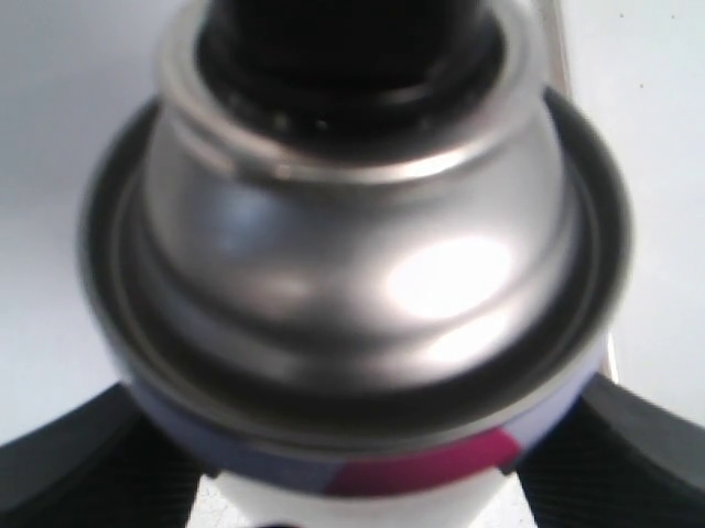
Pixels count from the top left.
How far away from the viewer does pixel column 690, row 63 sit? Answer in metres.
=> The depth is 0.226 metres.
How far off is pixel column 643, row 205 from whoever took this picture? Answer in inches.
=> 9.0 inches.
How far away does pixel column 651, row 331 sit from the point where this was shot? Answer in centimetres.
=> Roughly 24.4 centimetres from the viewpoint.
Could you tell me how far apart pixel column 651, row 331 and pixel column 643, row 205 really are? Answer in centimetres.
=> About 5.8 centimetres, straight-line.
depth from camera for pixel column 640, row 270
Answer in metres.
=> 0.235 metres, roughly.
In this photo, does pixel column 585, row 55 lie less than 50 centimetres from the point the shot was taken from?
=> Yes
